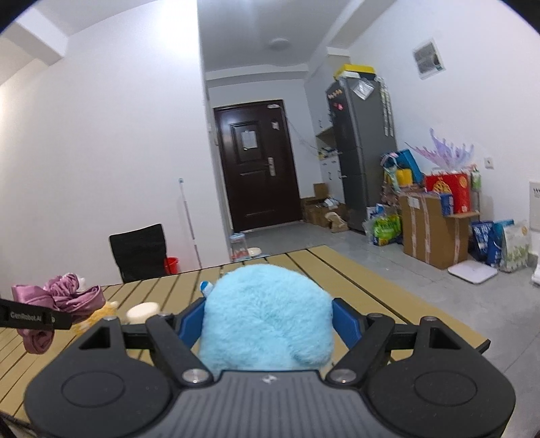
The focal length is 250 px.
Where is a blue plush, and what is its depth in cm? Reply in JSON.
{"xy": [267, 317], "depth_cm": 11.2}
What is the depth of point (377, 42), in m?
2.032
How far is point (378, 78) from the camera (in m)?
2.288
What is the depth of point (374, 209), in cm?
242.2
